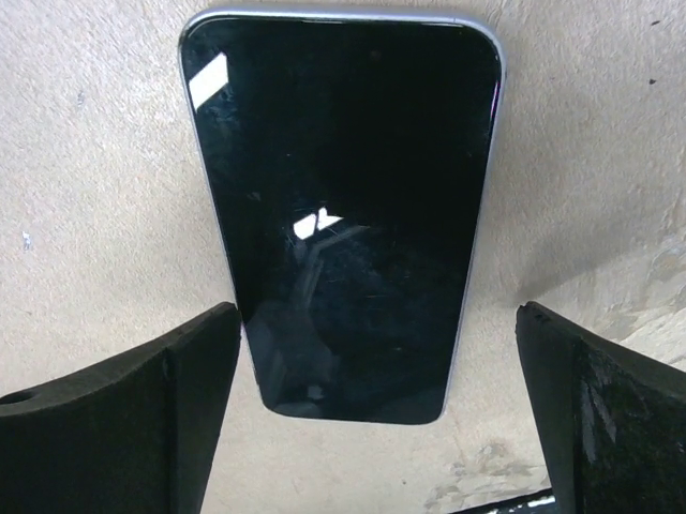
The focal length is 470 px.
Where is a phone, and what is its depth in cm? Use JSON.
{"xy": [345, 99], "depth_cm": 10.3}
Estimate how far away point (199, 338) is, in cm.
11.6
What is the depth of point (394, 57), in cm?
9.7
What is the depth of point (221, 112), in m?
0.11
